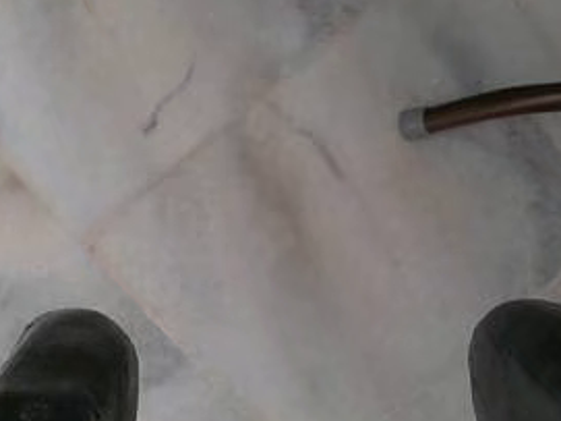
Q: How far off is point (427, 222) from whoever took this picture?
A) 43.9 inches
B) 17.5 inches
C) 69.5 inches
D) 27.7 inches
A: D
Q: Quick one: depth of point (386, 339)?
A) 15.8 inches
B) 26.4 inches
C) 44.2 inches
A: B
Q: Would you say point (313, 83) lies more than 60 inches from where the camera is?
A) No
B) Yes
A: A
